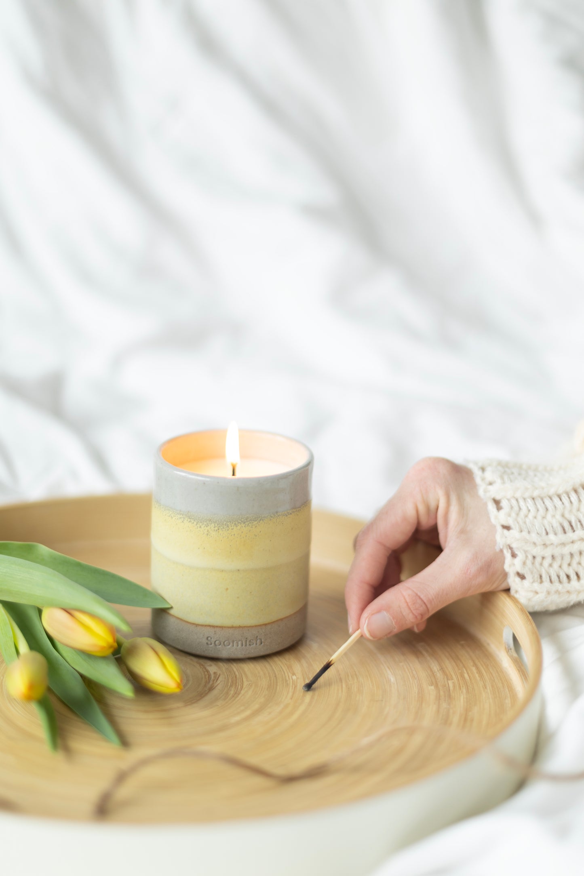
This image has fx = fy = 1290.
Operator: What's the span of the lit candle along its longest direction, in cm?
Robot: 10.7 cm
Operator: To grasp the burnt matchstick, what opening width is needed, in cm?
Robot: 0.3 cm
Operator: Set the gripper width for the lit candle: how wide is it, in cm?
Robot: 7.1 cm
Operator: I'd like the distance from the camera to the burnt matchstick. In cm, please.
Robot: 58.0 cm
